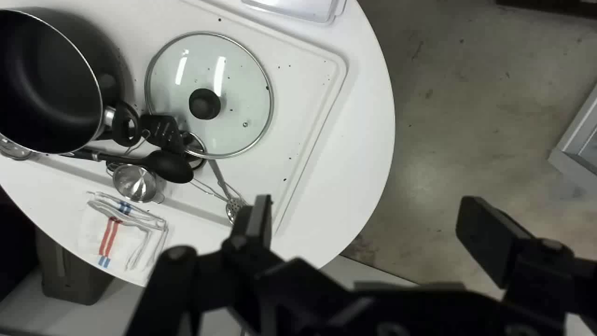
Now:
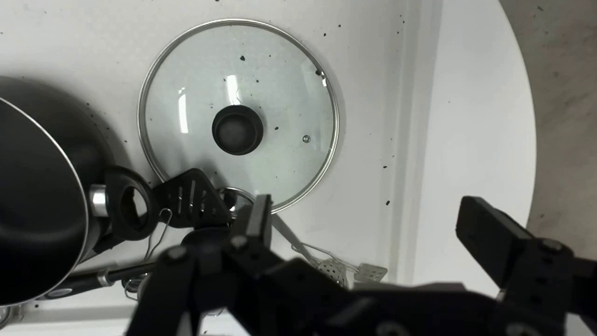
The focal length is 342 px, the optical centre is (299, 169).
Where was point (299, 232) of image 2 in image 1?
[225, 175]
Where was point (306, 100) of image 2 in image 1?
[254, 100]
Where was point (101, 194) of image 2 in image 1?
[112, 113]
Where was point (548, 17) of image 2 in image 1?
[510, 84]
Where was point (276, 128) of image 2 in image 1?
[231, 109]
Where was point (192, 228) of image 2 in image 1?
[159, 148]
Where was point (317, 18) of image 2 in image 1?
[276, 56]
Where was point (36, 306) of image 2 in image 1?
[47, 155]
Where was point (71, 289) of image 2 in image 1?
[73, 154]
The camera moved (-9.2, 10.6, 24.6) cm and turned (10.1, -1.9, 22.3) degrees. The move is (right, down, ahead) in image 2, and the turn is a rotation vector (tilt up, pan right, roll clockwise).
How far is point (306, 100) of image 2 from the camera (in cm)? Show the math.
In image 1: (254, 100)
Lens distortion: small
With the camera's turn undone = (254, 100) rotated by (-10.1, 1.9, -22.3) degrees = (255, 179)
Parallax in y = 179 - 100 = 79 px
Pixels from centre = 179 - 169 = 10 px
Depth = (focal length · move down - pixels from centre · move ahead) / parallax = (342 · 10.6 - 10 · 24.6) / 79 = (3625.2 - 246) / 79 = 3379.2 / 79 = 42.8 cm
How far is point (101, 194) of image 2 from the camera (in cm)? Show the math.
In image 1: (112, 113)
Lens distortion: small
With the camera's turn undone = (112, 113) rotated by (-10.1, 1.9, -22.3) degrees = (130, 245)
Parallax in y = 245 - 194 = 51 px
Pixels from centre = 245 - 169 = 76 px
Depth = (focal length · move down - pixels from centre · move ahead) / parallax = (342 · 10.6 - 76 · 24.6) / 51 = (3625.2 - 1869.6) / 51 = 1755.6 / 51 = 34.4 cm
